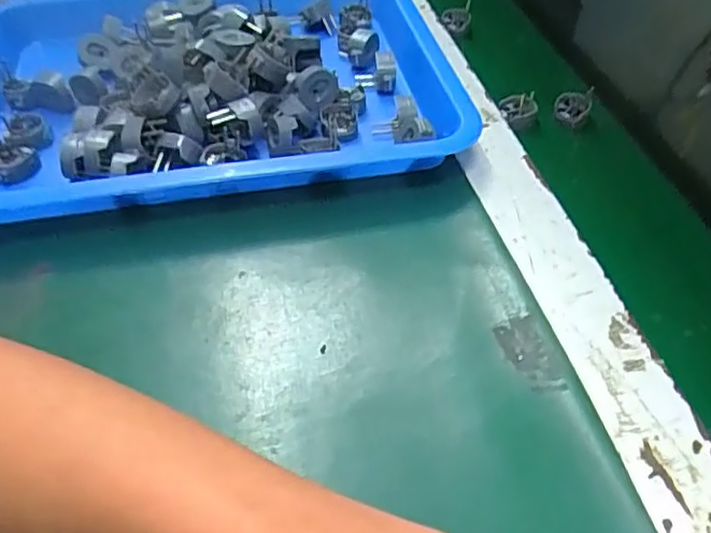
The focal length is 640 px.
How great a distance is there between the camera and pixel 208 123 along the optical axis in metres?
0.405

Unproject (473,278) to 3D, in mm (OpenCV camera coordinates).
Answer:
(65, 7, 348)

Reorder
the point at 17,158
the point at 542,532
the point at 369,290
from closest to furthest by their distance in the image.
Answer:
the point at 542,532 < the point at 369,290 < the point at 17,158

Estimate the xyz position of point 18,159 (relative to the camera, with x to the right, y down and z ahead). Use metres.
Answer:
(-0.211, -0.067, 0.413)

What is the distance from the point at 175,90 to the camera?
40.8 centimetres

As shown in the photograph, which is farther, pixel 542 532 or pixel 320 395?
pixel 320 395

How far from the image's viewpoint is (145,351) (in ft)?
1.064

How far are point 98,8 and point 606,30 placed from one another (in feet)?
3.548

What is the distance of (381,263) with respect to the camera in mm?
358

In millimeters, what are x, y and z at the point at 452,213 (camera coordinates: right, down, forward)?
(59, -32, 388)

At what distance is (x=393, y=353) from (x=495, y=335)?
0.052 metres

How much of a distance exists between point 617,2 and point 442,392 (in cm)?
117.5

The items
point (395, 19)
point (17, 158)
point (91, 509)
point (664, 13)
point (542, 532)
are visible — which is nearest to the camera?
point (91, 509)

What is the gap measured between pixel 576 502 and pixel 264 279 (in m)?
0.192

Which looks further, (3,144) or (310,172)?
(3,144)

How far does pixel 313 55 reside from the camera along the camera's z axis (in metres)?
0.464

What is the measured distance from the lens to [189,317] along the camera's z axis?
33.5 centimetres

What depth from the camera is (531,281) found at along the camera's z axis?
1.135ft

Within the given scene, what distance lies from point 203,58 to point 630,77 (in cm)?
122.0

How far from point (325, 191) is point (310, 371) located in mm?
136

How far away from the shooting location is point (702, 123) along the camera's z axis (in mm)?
1161

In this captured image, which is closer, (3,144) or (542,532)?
(542,532)

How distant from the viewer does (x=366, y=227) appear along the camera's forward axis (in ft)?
1.257
